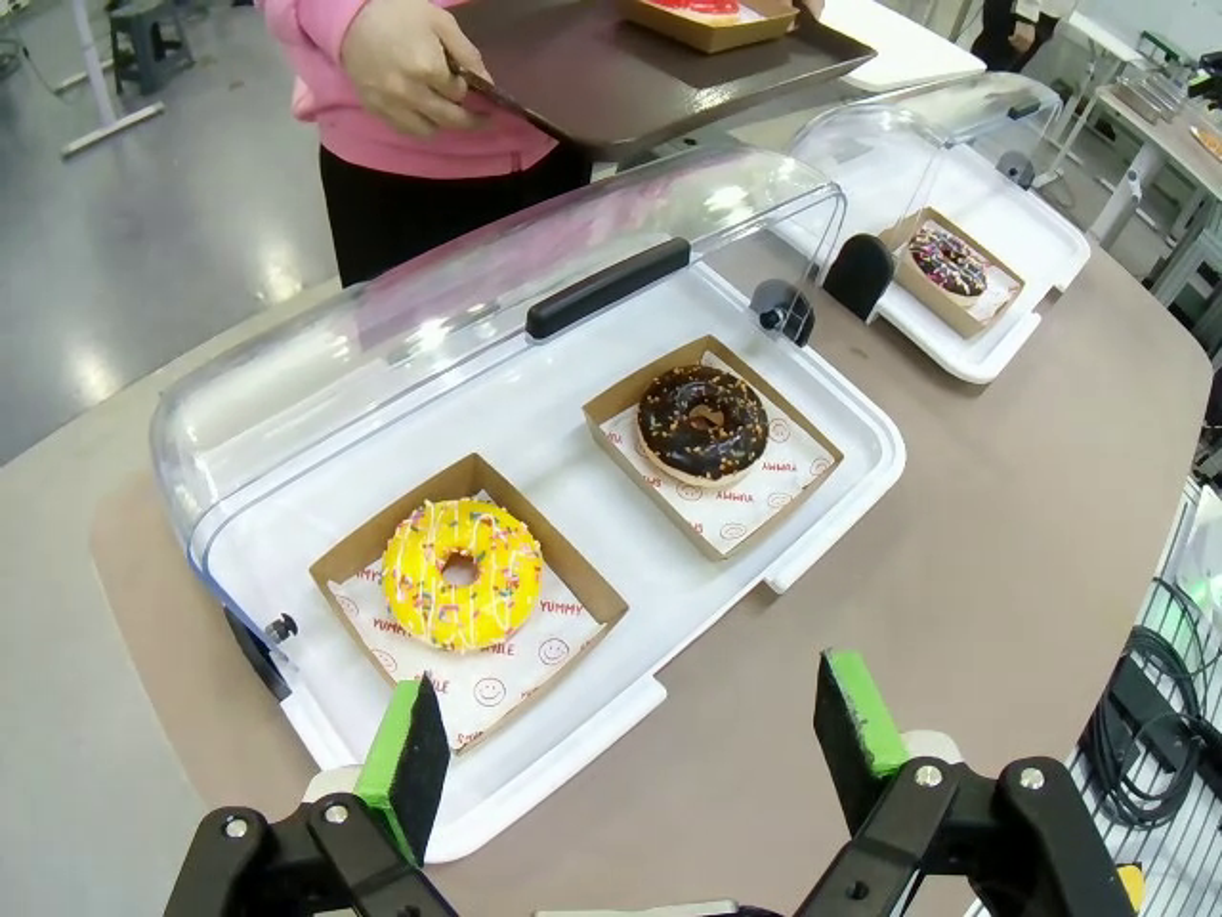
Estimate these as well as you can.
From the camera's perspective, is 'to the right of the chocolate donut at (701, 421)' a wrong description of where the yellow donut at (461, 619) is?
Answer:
yes
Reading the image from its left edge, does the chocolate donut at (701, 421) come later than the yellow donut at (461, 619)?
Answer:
yes
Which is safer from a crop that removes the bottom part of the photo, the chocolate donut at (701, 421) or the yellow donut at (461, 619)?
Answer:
the chocolate donut
